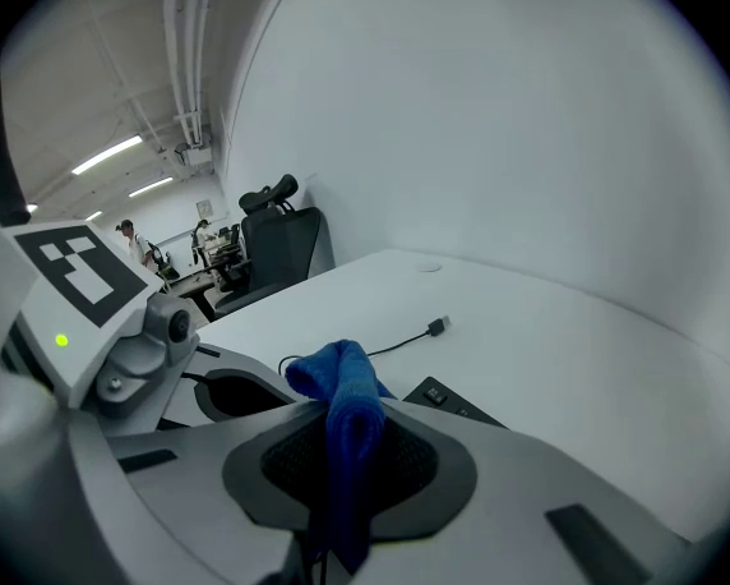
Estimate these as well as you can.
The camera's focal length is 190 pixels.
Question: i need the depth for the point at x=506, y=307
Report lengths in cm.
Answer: Its depth is about 25.0 cm.

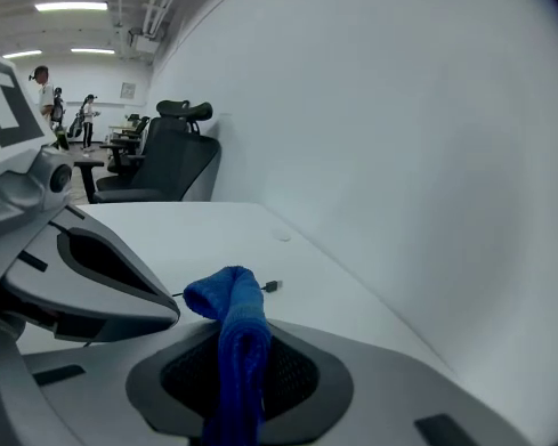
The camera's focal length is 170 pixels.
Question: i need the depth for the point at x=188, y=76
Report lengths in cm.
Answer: Its depth is about 109.3 cm.

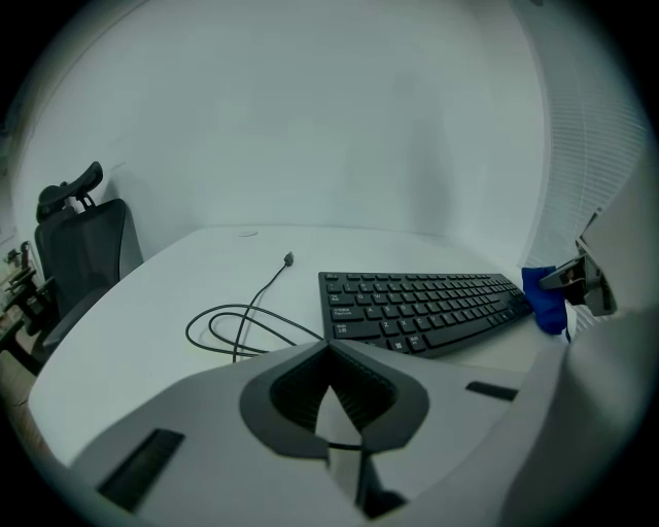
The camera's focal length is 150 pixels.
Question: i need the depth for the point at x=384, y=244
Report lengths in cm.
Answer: Its depth is about 39.2 cm.

